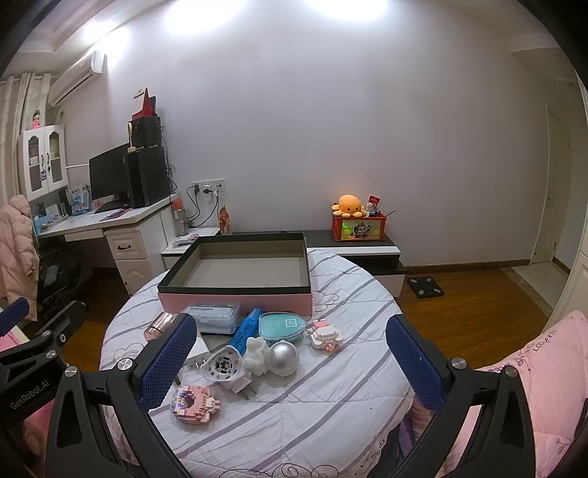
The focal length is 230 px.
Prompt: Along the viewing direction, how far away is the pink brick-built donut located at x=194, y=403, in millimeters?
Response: 203 mm

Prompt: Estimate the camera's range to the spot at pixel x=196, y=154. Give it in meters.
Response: 1.370 m

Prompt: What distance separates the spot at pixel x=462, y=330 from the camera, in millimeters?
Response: 1109 mm

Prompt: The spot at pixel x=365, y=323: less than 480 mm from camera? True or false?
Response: true

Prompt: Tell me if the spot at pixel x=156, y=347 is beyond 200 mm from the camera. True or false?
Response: false

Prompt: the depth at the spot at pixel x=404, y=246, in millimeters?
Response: 1640 mm

